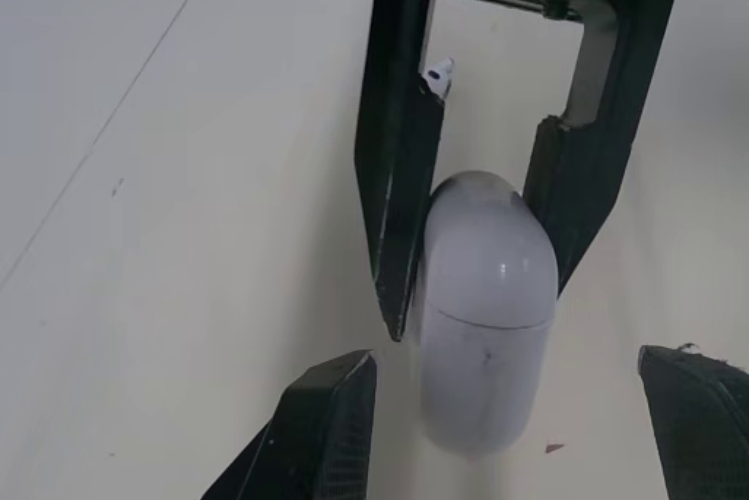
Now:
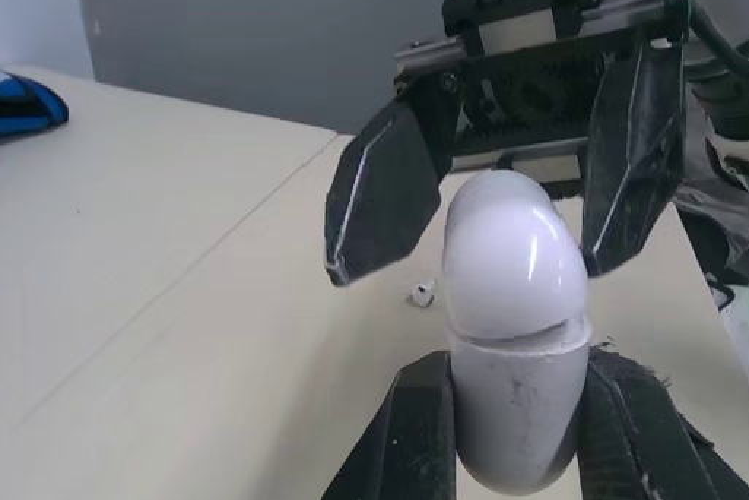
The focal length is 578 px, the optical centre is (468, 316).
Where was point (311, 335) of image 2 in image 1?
[302, 159]
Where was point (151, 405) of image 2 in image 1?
[126, 284]
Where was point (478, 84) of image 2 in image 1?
moved
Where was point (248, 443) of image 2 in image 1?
[251, 316]
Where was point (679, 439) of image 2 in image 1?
on the gripper
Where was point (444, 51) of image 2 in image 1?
moved
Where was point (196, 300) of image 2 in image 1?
[150, 131]
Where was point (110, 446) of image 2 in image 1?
[90, 343]
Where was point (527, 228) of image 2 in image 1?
moved
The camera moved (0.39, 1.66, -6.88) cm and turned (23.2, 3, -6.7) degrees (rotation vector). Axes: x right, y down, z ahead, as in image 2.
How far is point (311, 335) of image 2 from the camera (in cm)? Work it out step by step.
Same point in image 1: (302, 159)
Lens distortion: small
Corrected for the turn = (302, 159) rotated by (-23.2, -3, 6.7) degrees = (280, 376)
Disparity in y = 376 - 335 = 41 px
Pixels from centre = 376 - 316 = 60 px
Depth = (focal length · move down - pixels from centre · move ahead) / disparity = (578 · 1.66 - 60 · (-6.88)) / 41 = (959.48 - (-412.8)) / 41 = 1372.28 / 41 = 33.5 cm
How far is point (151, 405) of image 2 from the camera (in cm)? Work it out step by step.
Same point in image 1: (126, 284)
Lens distortion: small
Corrected for the turn = (126, 284) rotated by (-23.2, -3, 6.7) degrees = (58, 482)
Disparity in x = 58 - 151 = -93 px
Pixels from centre = 58 - 468 = -410 px
Depth = (focal length · move right - pixels from centre · move ahead) / disparity = (578 · 0.39 - (-410) · (-6.88)) / (-93) = (225.42 - 2820.8) / (-93) = -2595.38 / (-93) = 27.9 cm
